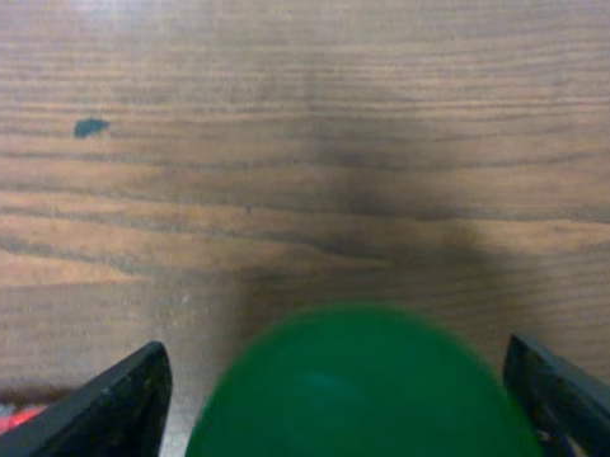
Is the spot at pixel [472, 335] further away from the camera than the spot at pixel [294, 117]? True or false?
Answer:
False.
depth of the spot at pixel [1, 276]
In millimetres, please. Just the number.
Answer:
172
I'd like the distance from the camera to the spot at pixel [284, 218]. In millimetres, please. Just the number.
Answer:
186
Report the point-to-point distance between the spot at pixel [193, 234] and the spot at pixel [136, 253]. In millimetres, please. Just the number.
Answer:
24
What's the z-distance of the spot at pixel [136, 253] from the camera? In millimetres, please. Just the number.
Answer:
177
